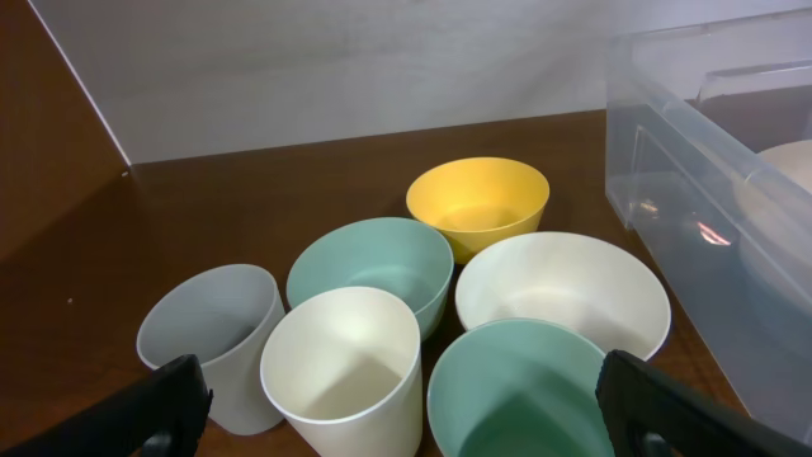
Should the operator aim the camera further right or left to frame the container located at (708, 81) in the middle?
Answer: right
Compared with panning right, does panning the camera left carry more or less chance of the white bowl located at (553, 277) blocking the middle of the view?
Answer: less
Should the camera pan right to bring the container located at (708, 81) to the centre of the shot?
Answer: yes
